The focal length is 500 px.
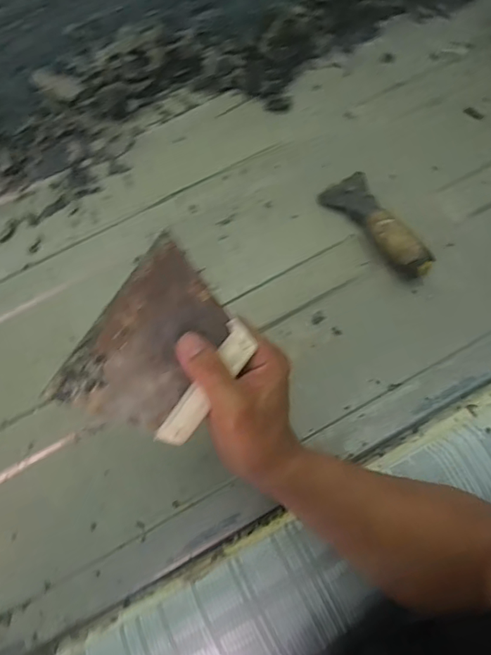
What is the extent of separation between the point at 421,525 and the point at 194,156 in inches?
18.11

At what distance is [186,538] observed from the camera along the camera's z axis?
443 millimetres

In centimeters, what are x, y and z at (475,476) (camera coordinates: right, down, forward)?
(20.7, 13.3, 44.8)

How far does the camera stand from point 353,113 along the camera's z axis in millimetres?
614

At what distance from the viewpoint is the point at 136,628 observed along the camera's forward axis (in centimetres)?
42.0

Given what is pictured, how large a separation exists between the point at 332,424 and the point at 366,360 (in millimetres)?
75

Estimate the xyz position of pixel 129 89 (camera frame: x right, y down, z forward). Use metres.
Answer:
(-0.148, -0.303, 0.638)

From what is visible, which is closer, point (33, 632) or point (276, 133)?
point (33, 632)

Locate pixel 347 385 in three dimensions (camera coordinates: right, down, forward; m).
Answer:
(0.099, 0.056, 0.484)

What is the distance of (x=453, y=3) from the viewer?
0.70 meters

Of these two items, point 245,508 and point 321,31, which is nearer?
point 245,508

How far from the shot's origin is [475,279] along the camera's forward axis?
52.7cm

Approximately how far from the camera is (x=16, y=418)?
489mm

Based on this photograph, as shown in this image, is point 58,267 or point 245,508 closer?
point 245,508

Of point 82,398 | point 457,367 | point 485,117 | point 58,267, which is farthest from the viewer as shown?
point 485,117

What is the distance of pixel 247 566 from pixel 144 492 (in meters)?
0.11

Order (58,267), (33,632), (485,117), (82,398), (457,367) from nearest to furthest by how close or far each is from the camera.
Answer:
1. (82,398)
2. (33,632)
3. (457,367)
4. (58,267)
5. (485,117)

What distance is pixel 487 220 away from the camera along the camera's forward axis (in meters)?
0.55

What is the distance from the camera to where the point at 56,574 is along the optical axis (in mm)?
437

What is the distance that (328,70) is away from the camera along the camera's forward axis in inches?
25.31

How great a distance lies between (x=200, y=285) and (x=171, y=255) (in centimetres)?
2.9

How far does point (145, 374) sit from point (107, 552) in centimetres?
19.2

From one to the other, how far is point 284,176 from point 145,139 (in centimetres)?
18.8
